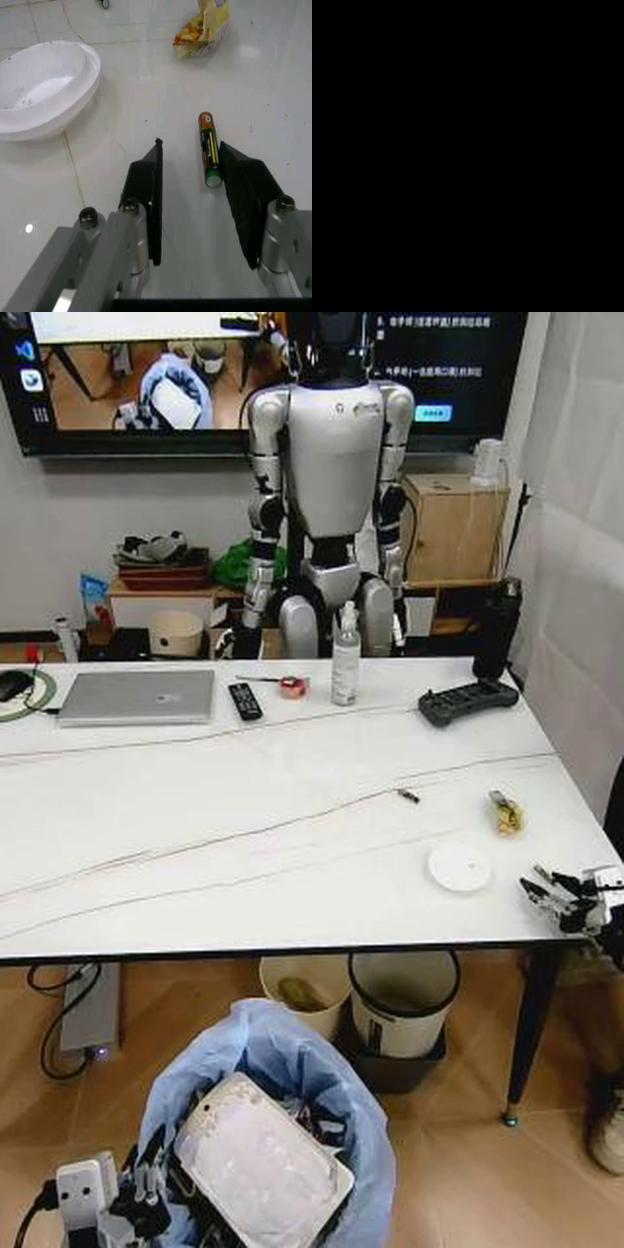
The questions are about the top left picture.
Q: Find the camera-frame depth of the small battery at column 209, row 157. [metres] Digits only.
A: 0.123
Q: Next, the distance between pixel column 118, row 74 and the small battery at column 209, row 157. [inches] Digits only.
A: 4.4
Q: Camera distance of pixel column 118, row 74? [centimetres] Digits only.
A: 19.4
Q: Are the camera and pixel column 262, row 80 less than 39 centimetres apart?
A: yes
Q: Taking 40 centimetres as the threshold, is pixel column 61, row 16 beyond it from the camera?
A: no
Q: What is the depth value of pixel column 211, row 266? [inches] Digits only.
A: 3.8
